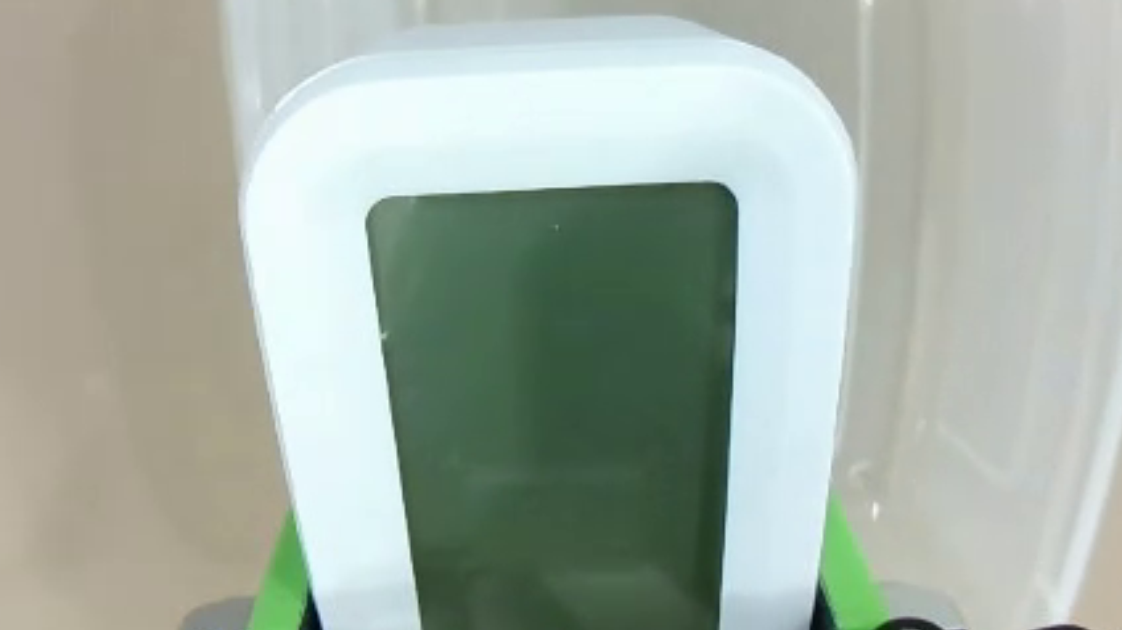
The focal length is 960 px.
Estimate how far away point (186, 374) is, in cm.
33.6
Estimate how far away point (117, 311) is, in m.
0.33
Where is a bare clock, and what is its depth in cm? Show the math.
Pixel: (557, 432)
Edges: (282, 430), (835, 422)
Size in pixels = √((835 - 282)² + (430 - 422)²) = 553 px
True size ≈ 6.1 cm
Depth = focal length × true size / size in pixels = 960 × 6.1 / 553 = 10.6 cm
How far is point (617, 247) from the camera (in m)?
0.10
